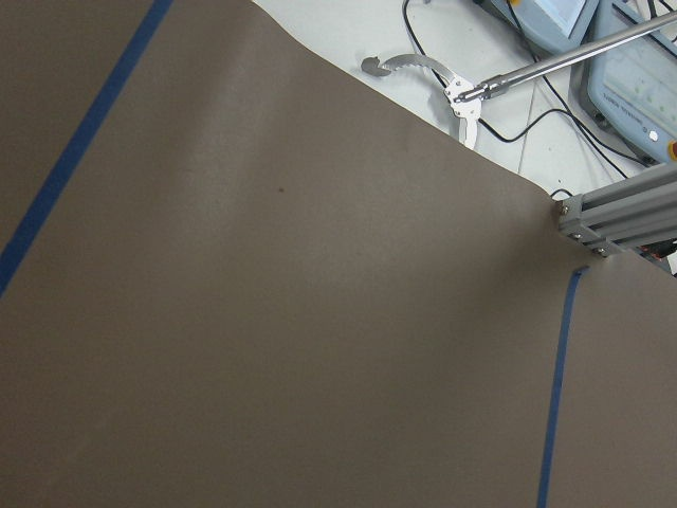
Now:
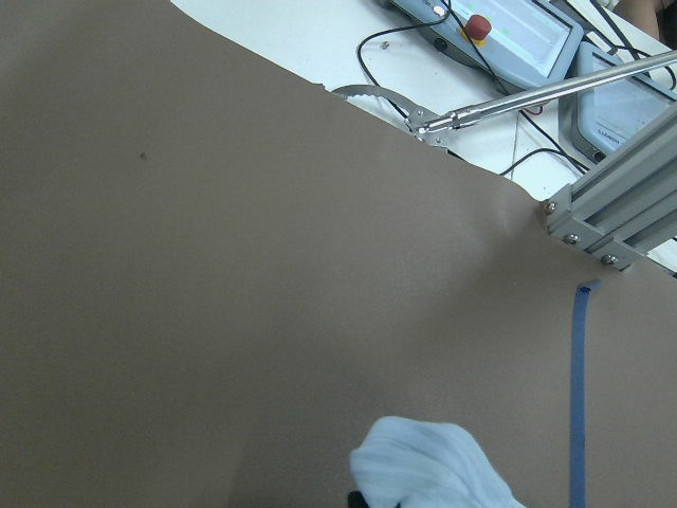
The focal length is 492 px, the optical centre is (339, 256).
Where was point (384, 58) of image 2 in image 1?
[426, 15]
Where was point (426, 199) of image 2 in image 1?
[475, 206]
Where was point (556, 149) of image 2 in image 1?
[565, 109]
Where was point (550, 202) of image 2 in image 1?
[564, 205]
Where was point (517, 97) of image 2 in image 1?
[541, 66]
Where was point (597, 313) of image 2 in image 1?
[583, 292]
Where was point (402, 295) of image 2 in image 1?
[457, 289]
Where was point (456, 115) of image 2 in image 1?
[488, 86]
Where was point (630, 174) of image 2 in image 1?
[630, 206]
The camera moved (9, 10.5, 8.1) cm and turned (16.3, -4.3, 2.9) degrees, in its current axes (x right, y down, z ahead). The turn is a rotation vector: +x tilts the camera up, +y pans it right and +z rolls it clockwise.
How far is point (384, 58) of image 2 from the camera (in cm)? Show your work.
In image 1: (426, 15)
Lens distortion: small
With the camera's turn undone = (426, 15) rotated by (-16.3, 4.3, -2.9) degrees = (447, 164)
Parallax in y = 164 - 58 = 106 px
Pixels from centre = 164 - 256 = -92 px
Depth = (focal length * move down - pixels from centre * move ahead) / parallax = (492 * 10.5 - (-92) * 8.1) / 106 = (5166 - (-745.2)) / 106 = 5911.2 / 106 = 55.8 cm
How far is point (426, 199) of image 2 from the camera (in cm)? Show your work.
In image 1: (475, 206)
Lens distortion: small
With the camera's turn undone = (475, 206) rotated by (-16.3, 4.3, -2.9) degrees = (518, 340)
Parallax in y = 340 - 199 = 141 px
Pixels from centre = 340 - 256 = 84 px
Depth = (focal length * move down - pixels from centre * move ahead) / parallax = (492 * 10.5 - 84 * 8.1) / 141 = (5166 - 680.4) / 141 = 4485.6 / 141 = 31.8 cm
